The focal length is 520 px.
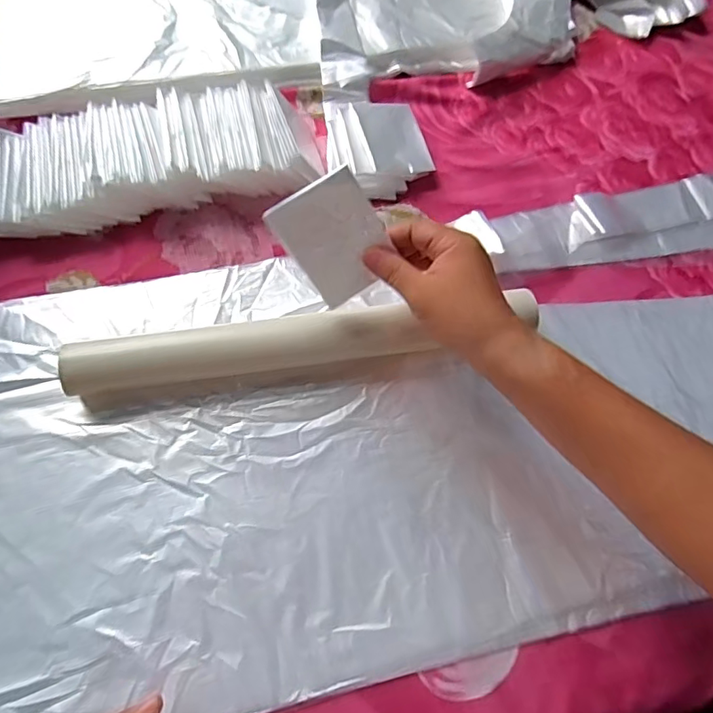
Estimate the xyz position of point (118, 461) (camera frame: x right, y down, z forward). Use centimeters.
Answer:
(-17.5, 7.5, 37.6)

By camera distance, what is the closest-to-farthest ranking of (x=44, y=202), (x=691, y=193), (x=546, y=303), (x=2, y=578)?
1. (x=2, y=578)
2. (x=44, y=202)
3. (x=546, y=303)
4. (x=691, y=193)

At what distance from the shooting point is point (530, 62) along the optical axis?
0.53 m

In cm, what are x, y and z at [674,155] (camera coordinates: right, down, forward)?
(31.9, -20.6, 52.6)

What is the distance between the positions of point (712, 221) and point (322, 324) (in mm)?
391

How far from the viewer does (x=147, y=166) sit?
0.40 metres

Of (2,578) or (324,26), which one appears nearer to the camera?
(2,578)

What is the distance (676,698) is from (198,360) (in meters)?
0.40

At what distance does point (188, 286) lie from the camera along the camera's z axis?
421 mm

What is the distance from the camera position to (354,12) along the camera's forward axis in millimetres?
515

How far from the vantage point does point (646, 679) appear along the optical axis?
1.266 feet

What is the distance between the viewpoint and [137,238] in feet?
1.42

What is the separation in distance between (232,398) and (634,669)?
331 mm

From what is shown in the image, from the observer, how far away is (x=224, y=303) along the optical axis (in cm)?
41.8

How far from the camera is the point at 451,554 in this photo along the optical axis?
1.281ft

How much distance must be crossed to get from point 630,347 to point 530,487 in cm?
15.1

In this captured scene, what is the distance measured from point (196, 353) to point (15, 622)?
208 mm

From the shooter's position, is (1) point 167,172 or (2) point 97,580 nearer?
(2) point 97,580

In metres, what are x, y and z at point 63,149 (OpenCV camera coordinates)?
(-0.245, -0.173, 0.397)

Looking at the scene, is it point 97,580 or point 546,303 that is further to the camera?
point 546,303

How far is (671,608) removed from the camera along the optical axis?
0.40 meters

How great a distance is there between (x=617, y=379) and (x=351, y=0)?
46.5 cm

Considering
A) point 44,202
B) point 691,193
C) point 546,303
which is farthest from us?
point 691,193
